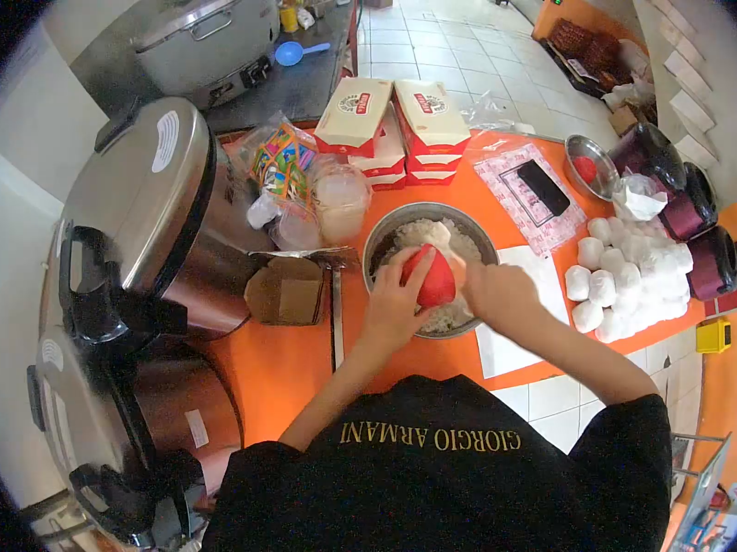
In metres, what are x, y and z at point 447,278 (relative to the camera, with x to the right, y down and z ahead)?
(0.104, 0.003, 0.363)

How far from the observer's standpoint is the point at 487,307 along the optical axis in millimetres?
299

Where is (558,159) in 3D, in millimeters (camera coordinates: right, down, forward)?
(571, -358, 662)

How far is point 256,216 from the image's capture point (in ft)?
1.45

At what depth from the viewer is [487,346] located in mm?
553

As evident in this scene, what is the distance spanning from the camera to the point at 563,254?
1.894ft

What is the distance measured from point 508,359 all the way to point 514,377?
46mm

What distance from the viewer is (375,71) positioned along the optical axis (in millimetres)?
2032

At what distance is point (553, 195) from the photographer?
63.6cm

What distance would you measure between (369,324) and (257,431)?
1.802 feet

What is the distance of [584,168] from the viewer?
62.9 cm

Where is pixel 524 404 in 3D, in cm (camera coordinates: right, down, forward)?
(86.2, 72.5, 128.5)

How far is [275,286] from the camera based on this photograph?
0.57 metres

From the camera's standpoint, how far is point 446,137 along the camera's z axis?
452 mm
